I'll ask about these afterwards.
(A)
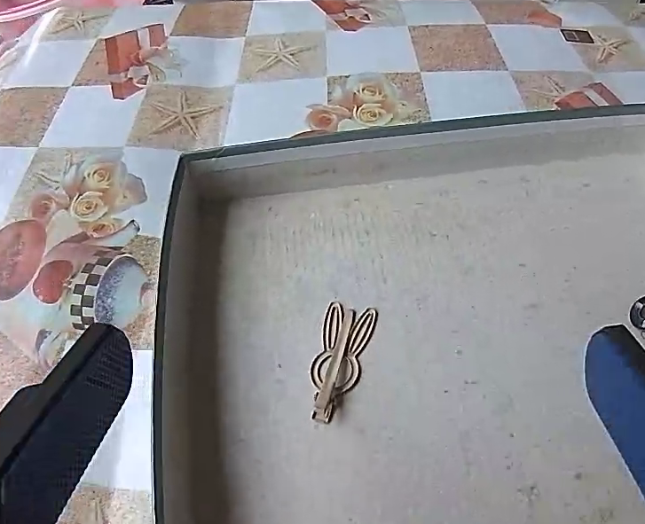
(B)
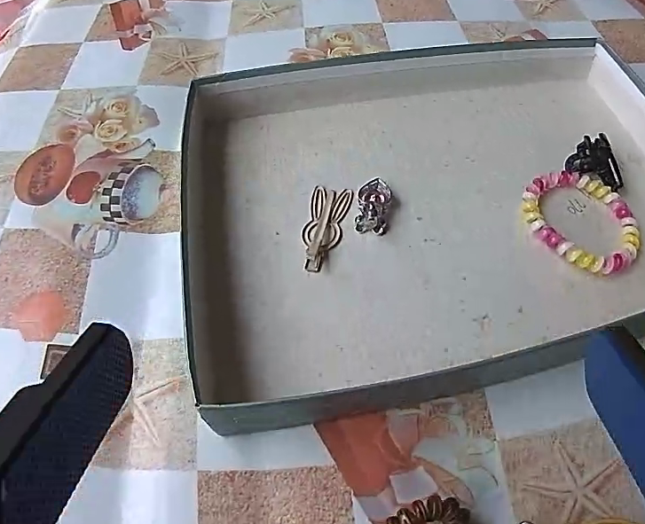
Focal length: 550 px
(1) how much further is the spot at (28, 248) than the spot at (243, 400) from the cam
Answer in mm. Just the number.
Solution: 43
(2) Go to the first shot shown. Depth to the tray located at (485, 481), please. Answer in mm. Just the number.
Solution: 191
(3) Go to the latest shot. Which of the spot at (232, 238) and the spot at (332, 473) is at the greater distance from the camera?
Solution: spot at (232, 238)
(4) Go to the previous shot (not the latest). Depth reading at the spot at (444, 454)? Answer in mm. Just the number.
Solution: 199
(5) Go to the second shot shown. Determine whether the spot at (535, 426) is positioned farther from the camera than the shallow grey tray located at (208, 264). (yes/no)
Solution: no
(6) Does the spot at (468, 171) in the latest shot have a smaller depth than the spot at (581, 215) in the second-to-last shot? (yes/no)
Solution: no
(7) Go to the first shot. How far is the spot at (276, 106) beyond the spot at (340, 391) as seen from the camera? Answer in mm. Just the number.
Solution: 118
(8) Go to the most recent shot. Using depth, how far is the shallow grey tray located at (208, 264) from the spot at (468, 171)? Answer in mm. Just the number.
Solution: 154
